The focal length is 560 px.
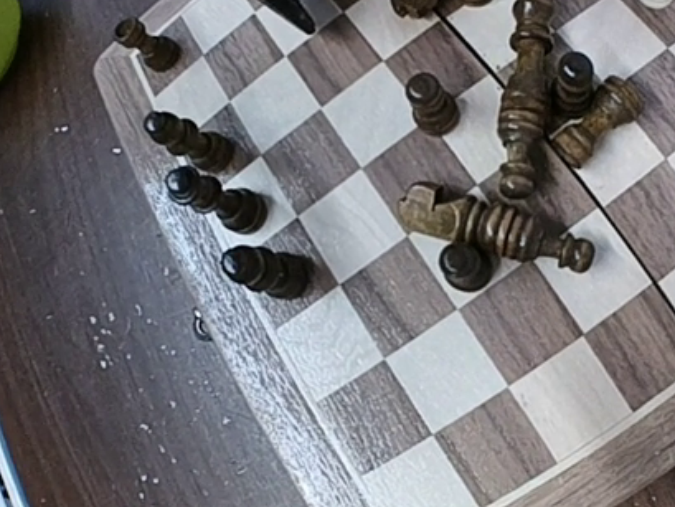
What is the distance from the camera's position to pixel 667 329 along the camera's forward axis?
0.156 m

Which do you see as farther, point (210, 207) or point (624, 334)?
point (210, 207)

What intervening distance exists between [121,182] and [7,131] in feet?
0.404

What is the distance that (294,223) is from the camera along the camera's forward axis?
207mm

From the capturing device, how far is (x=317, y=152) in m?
0.208

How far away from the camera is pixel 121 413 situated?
25.4 centimetres

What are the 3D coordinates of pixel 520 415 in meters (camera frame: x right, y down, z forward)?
(0.058, 0.053, 0.169)

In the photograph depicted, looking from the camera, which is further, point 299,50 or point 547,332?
point 299,50

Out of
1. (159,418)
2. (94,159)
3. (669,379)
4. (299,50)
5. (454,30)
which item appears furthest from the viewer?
(94,159)

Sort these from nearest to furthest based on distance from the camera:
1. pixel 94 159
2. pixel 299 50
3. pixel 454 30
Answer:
pixel 454 30
pixel 299 50
pixel 94 159

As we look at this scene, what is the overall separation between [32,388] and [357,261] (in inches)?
8.29

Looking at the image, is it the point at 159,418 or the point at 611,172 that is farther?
the point at 159,418

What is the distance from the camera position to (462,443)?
0.573ft

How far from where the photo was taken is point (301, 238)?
20.6cm

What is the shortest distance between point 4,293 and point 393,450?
0.823 feet

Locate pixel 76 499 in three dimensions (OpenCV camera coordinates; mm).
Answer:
(-140, 131, 258)

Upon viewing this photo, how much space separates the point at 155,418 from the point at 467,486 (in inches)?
5.81

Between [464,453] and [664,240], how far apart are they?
9.6 centimetres

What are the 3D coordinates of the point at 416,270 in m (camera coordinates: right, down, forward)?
(0.027, 0.006, 0.189)

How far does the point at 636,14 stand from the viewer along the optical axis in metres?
0.172

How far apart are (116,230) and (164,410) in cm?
9.3

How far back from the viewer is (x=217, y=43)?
23.4 cm

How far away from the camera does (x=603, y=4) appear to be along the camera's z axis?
177mm
